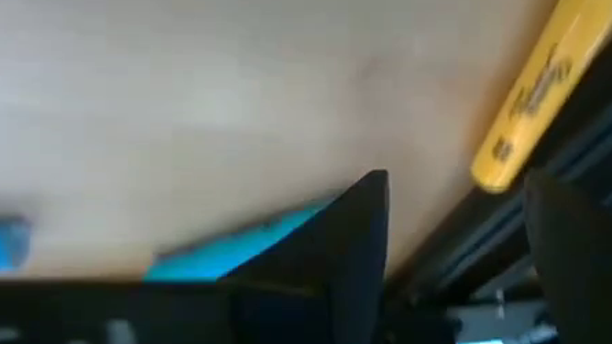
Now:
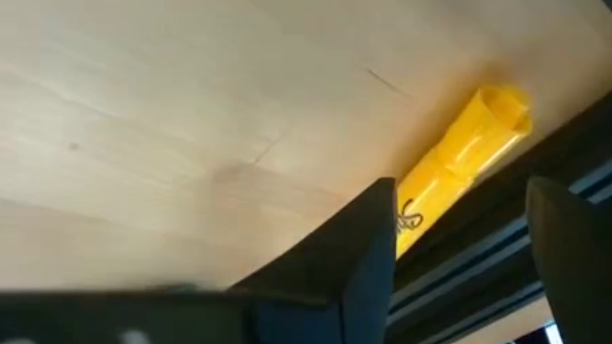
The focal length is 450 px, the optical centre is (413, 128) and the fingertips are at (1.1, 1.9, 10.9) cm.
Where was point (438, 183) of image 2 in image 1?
[582, 16]
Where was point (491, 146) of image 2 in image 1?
out of view
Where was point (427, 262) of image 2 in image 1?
[577, 124]
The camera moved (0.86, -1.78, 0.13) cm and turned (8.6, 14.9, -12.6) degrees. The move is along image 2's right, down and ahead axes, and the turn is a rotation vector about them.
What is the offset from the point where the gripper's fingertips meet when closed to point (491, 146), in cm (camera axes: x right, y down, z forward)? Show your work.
Same point in image 1: out of view, so can't triangulate
Depth by eye ~ 12.2 cm
Right of the camera = (x - centre x) * depth / focal length = (491 - 413) * 12.2 / 450 = 2.1 cm
Down from the camera = (y - centre y) * depth / focal length = (146 - 128) * 12.2 / 450 = 0.5 cm
From the fingertips = (right, down, depth) - fingertips = (2.1, 0.5, 12.2) - (1.1, 1.9, 10.9) = (1.0, -1.4, 1.3) cm
Between the fingers? no
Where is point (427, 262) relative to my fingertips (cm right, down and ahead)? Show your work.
Same point in image 1: (577, 124)
Lens distortion: small
Corrected for the turn = (577, 124) rotated by (-8.6, -14.9, 12.6) degrees = (445, 212)
Shift in y = 212 - 262 = -50 px
Pixels from centre = 212 - 128 = 84 px
Depth = (focal length * move down - pixels from centre * move ahead) / shift = (450 * (-1.78) - 84 * 0.13) / (-50) = (-801 - 10.92) / (-50) = -811.92 / (-50) = 16.2 cm
Right of the camera = (x - centre x) * depth / focal length = (427 - 413) * 16.2 / 450 = 0.5 cm
Down from the camera = (y - centre y) * depth / focal length = (262 - 128) * 16.2 / 450 = 4.8 cm
From the fingertips = (right, down, depth) - fingertips = (0.5, 4.8, 16.2) - (1.1, 1.9, 10.9) = (-0.6, 2.9, 5.3) cm
Between the fingers? no
